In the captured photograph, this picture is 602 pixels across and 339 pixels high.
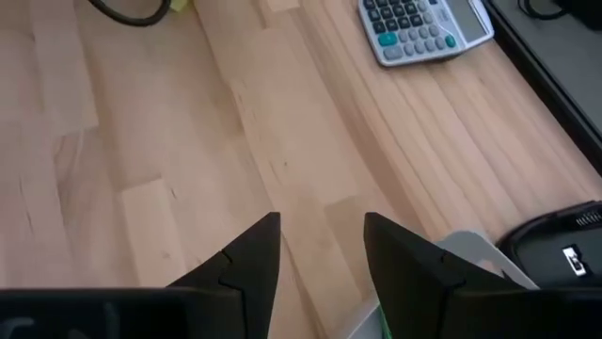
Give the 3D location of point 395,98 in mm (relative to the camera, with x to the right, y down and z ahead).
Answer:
(119, -92, 377)

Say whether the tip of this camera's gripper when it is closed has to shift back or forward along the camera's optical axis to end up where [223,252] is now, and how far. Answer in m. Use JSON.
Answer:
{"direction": "back", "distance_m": 0.036}

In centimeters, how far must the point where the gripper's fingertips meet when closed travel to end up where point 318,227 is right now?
19.9

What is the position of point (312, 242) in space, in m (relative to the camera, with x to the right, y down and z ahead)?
(0.013, 0.068, 0.298)

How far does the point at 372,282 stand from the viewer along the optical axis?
290 mm

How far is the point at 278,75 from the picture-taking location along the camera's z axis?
0.37 meters

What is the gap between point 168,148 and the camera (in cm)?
31.6

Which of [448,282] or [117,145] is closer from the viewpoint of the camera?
[448,282]

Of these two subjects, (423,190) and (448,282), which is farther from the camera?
(423,190)

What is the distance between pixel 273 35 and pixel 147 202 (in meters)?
0.26

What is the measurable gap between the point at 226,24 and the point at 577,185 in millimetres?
476

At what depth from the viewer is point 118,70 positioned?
34.4 centimetres

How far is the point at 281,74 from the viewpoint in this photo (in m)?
0.37

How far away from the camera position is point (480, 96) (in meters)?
0.40

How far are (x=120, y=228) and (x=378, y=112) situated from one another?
0.989 ft

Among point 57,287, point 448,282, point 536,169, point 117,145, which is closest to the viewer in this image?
point 448,282

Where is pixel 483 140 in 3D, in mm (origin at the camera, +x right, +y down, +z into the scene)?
(224, -39, 370)

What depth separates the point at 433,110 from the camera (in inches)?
14.86

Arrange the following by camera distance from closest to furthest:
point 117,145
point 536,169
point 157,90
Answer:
point 117,145 < point 157,90 < point 536,169

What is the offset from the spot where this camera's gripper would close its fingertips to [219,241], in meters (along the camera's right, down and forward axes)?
(-0.086, 0.047, 0.178)

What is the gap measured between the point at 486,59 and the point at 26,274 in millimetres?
578

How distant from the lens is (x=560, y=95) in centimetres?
39.5

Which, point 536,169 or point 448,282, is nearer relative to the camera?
point 448,282

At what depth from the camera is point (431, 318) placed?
6.6 centimetres

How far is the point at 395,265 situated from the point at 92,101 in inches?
14.32

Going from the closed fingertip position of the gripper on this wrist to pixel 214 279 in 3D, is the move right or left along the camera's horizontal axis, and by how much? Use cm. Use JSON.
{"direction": "left", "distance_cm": 2.7}
